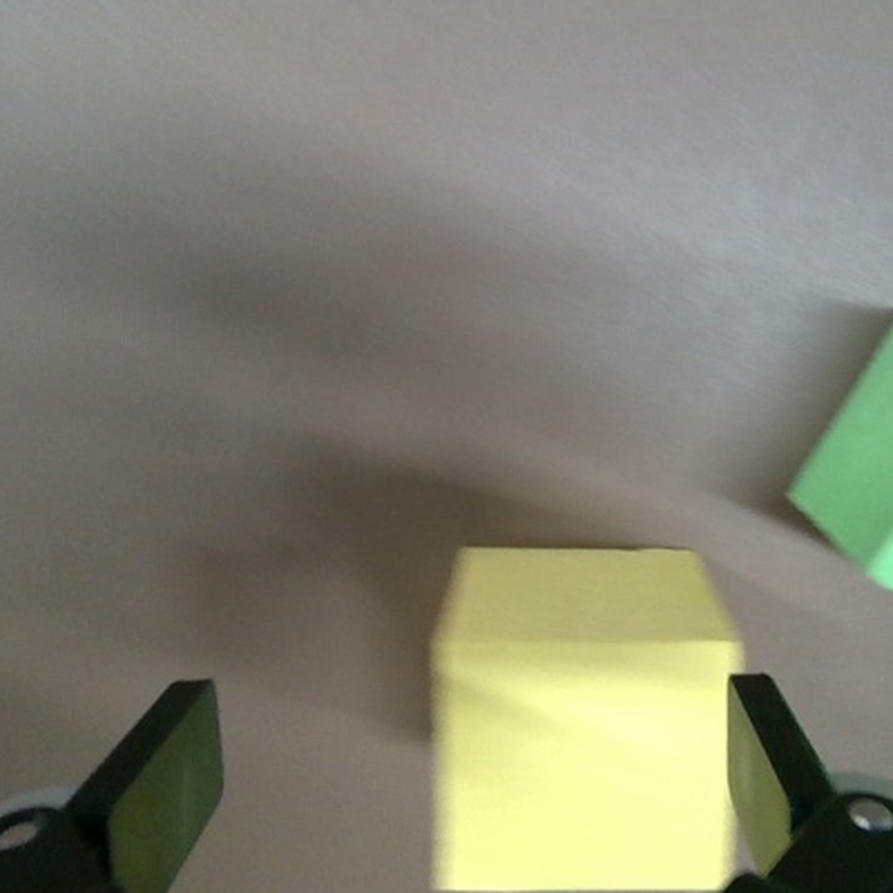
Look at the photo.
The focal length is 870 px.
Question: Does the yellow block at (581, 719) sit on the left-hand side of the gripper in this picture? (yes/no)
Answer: no

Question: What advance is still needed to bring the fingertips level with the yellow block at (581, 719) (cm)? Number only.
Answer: 2.0

